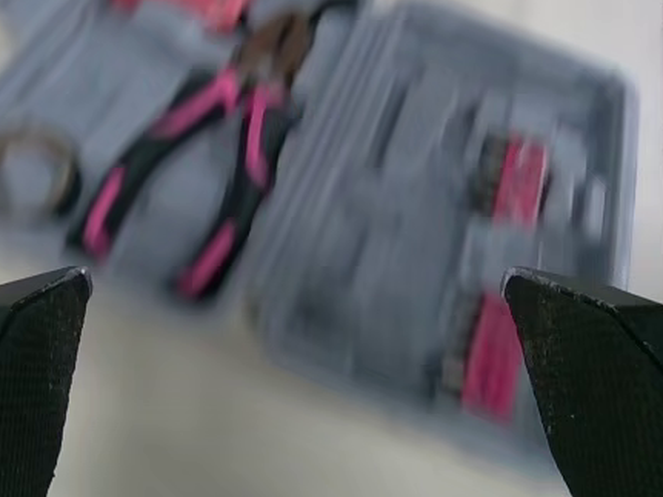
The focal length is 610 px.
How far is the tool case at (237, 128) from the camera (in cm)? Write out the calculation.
Real size ≈ 24.9 cm
Opposite edges: (6, 29), (584, 277)
Size in the image = sqrt((584 - 6)^2 + (277 - 29)^2) = 629 px
Depth = focal length * real size / size in the image = 610 * 24.9 / 629 = 24.1 cm
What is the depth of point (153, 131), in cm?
23.2
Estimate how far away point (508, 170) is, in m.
0.247
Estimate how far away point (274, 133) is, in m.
0.237
